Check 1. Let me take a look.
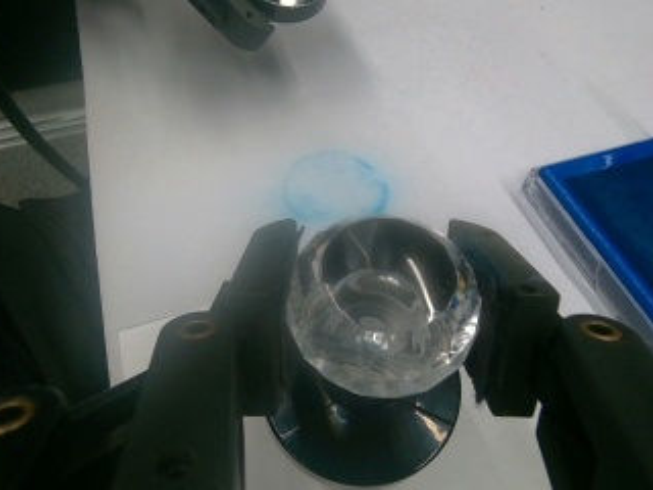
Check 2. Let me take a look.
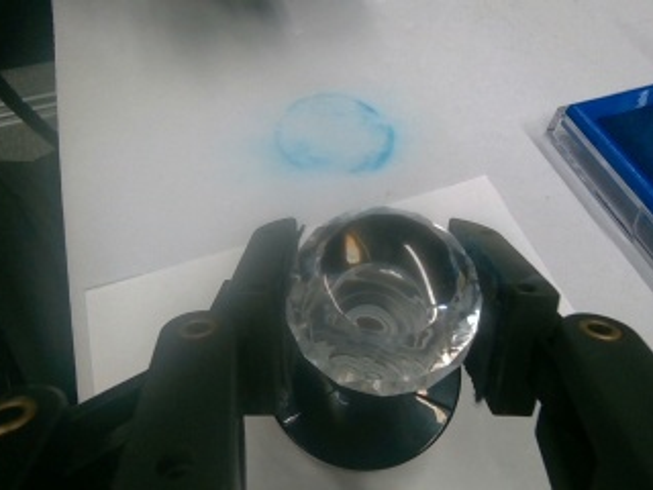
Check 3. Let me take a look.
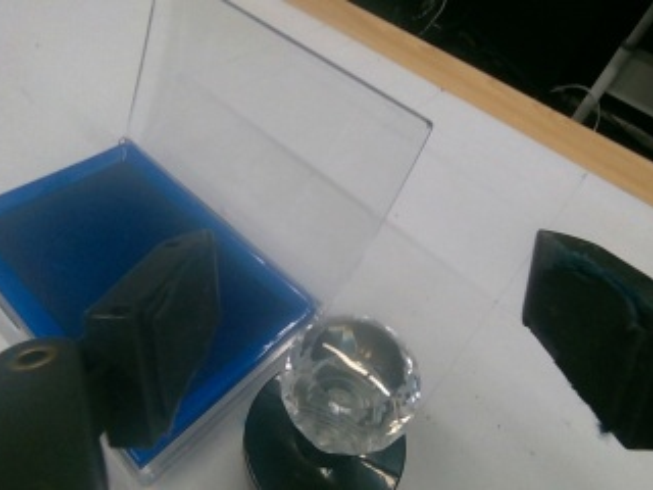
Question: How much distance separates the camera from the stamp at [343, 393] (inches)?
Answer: 4.0 inches

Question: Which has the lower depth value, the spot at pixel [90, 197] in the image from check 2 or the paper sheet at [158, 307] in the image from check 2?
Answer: the paper sheet at [158, 307] in the image from check 2

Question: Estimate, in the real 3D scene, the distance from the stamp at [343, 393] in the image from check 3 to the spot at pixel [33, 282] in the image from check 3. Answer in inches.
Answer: 5.3 inches

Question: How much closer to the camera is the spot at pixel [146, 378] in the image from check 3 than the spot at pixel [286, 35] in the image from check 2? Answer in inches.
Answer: 5.8 inches

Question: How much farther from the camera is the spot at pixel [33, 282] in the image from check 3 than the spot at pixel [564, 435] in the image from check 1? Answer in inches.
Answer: 4.1 inches

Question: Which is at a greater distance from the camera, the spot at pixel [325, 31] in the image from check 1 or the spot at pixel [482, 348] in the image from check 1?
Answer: the spot at pixel [325, 31] in the image from check 1

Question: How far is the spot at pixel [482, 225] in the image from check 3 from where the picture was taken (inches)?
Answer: 9.8 inches

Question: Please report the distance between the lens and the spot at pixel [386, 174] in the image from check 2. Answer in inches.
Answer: 6.8 inches

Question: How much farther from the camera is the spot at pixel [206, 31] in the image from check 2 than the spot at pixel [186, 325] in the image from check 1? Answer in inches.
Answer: 5.6 inches

